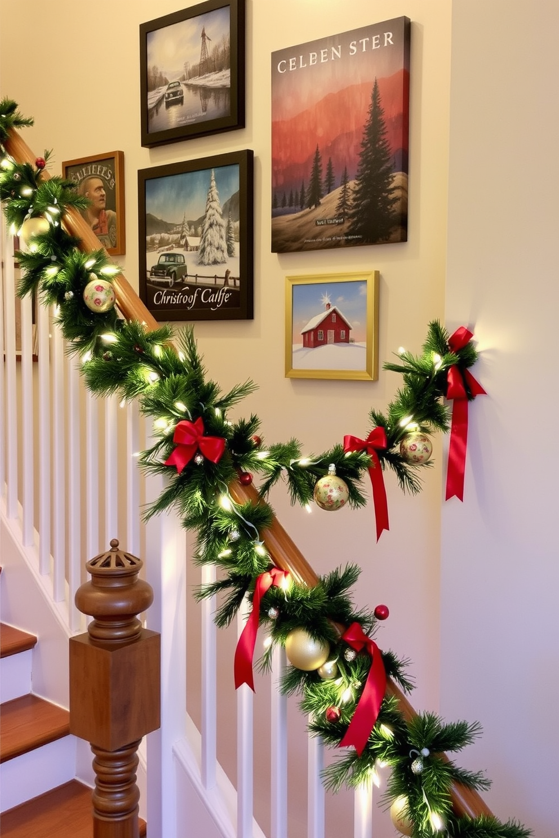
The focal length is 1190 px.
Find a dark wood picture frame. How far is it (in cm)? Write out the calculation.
Location: (193, 238)
Edge pixels: (193, 319), (203, 157)
Span in pixels = √((203 − 193)² + (319 − 157)²) = 162 px
True span ≈ 47.1 cm
Depth = focal length × true span / span in pixels = 1190 × 47.1 / 162 = 346.0 cm
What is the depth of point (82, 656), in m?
2.220
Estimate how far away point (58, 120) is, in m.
3.916
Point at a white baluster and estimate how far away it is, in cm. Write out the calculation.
Location: (58, 466)
Edge pixels: (53, 322), (58, 602)
Span in pixels = √((58 − 53)² + (602 − 322)²) = 280 px
True span ≈ 63.9 cm
Depth = focal length × true span / span in pixels = 1190 × 63.9 / 280 = 271.6 cm
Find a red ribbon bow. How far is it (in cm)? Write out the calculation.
Location: (459, 415)
Edge pixels: (456, 495), (462, 326)
Span in pixels = √((462 − 456)² + (495 − 326)²) = 169 px
True span ≈ 37.2 cm
Depth = focal length × true span / span in pixels = 1190 × 37.2 / 169 = 261.9 cm
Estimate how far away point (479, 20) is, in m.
2.550
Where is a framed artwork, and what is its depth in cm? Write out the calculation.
Location: (340, 140)
Edge pixels: (323, 249), (357, 29)
Span in pixels = √((357 − 323)² + (249 − 29)²) = 223 px
True span ≈ 57.7 cm
Depth = focal length × true span / span in pixels = 1190 × 57.7 / 223 = 307.9 cm
